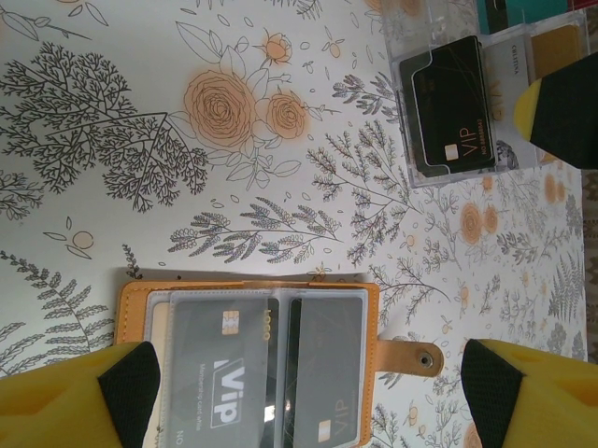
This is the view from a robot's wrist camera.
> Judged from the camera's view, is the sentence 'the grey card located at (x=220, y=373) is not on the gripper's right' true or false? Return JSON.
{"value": "true"}
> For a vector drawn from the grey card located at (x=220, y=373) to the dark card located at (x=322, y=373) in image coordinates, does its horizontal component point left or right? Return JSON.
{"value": "right"}
